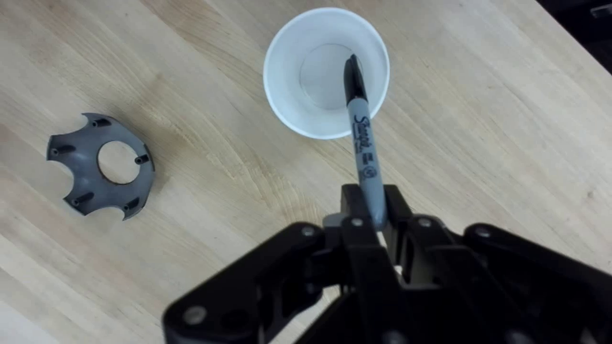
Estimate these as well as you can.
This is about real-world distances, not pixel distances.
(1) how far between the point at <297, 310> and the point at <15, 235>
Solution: Approximately 19.0 inches
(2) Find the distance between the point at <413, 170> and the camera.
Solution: Approximately 14.3 inches
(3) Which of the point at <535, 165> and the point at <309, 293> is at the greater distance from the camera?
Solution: The point at <535, 165>
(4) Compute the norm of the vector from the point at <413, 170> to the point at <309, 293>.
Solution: Approximately 10.6 inches
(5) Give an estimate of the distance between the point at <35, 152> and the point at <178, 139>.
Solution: Approximately 6.9 inches
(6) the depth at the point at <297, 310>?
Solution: Approximately 4.6 inches
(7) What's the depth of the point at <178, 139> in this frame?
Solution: Approximately 15.1 inches
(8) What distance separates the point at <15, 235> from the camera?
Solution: Approximately 17.2 inches
